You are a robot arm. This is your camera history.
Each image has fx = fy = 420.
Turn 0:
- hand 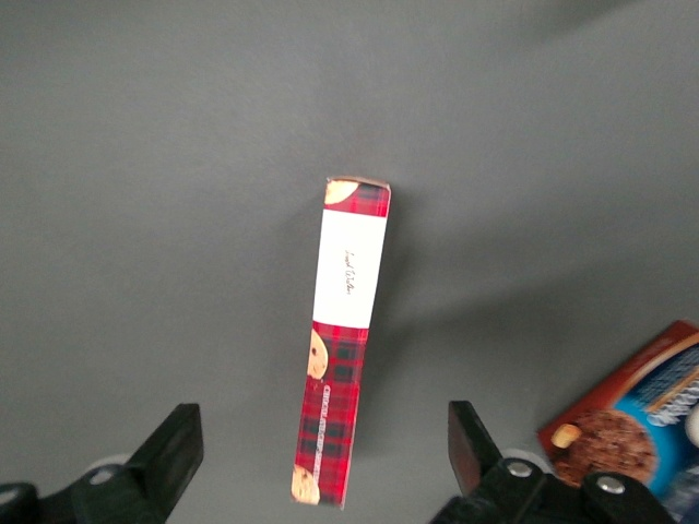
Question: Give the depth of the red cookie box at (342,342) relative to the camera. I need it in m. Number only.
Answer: 0.268

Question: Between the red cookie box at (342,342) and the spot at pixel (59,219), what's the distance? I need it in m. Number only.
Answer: 0.279

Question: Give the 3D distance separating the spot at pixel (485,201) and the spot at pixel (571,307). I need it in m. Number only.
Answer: 0.116

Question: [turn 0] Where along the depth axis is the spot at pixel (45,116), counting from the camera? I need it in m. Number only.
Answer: 0.348

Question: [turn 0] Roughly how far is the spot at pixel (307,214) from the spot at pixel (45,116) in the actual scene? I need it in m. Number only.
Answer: 0.232

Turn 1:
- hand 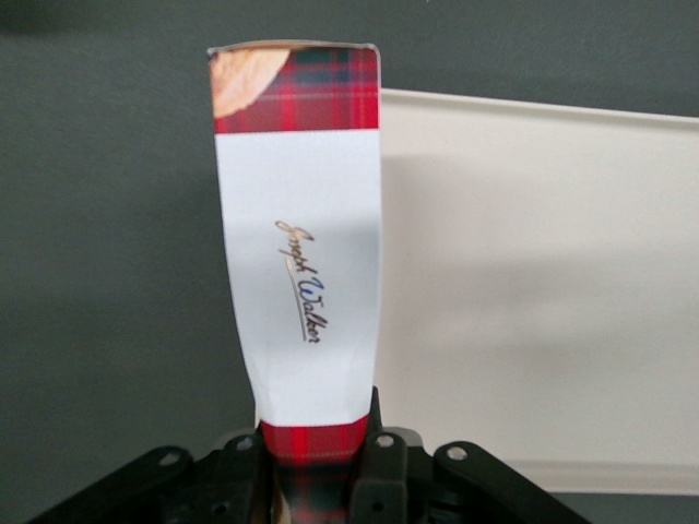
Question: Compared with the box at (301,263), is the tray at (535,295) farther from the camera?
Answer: yes

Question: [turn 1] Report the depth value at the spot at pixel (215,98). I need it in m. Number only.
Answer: 0.092

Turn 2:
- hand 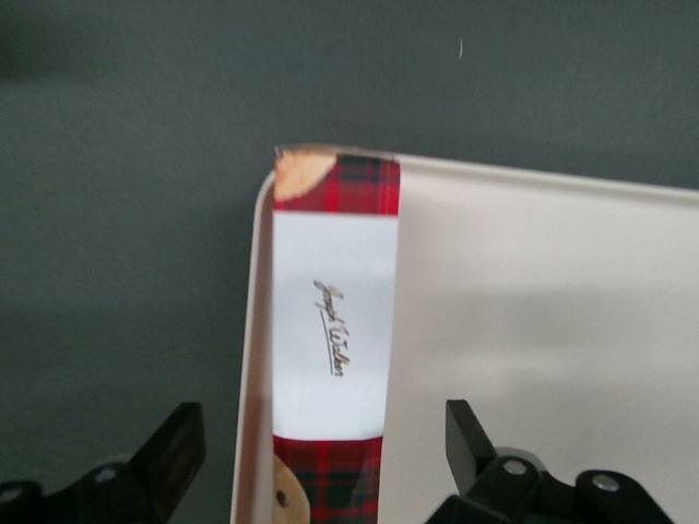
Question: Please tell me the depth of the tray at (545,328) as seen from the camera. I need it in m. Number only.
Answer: 0.222

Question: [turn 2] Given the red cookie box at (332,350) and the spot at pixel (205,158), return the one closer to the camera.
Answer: red cookie box at (332,350)

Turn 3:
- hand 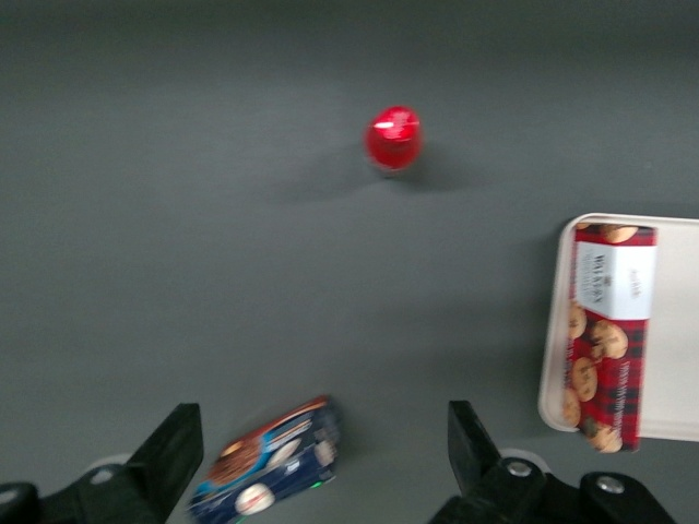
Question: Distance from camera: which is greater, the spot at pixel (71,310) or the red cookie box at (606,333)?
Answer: spot at pixel (71,310)

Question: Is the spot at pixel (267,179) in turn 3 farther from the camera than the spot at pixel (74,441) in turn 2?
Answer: yes

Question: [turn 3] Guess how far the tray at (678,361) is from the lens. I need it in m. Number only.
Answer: 0.513

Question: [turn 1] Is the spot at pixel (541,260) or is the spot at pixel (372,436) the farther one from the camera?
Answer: spot at pixel (541,260)

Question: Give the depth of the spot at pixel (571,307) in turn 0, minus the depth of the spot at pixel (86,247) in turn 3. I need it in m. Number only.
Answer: -0.163

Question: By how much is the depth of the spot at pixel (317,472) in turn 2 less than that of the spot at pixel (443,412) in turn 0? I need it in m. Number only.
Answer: 0.241

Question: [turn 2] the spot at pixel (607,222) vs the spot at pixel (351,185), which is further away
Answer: spot at pixel (607,222)

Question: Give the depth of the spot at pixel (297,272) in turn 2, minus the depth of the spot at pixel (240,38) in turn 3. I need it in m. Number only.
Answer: -0.350

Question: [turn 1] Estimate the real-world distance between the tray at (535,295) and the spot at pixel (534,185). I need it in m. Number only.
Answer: 0.074

